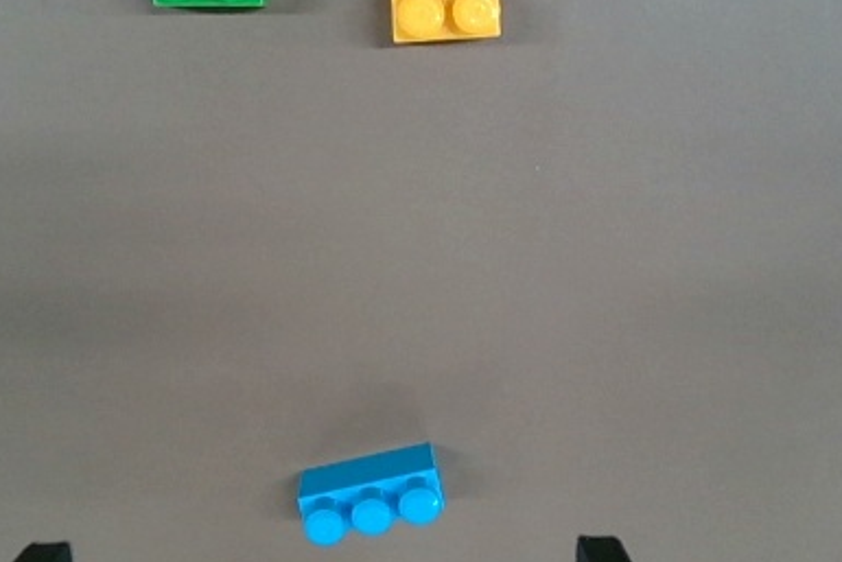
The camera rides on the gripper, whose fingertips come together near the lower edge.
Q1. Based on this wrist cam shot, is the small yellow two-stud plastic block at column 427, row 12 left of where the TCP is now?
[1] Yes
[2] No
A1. 2

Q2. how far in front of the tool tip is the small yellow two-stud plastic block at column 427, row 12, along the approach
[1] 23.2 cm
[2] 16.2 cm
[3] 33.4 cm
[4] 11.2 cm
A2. 3

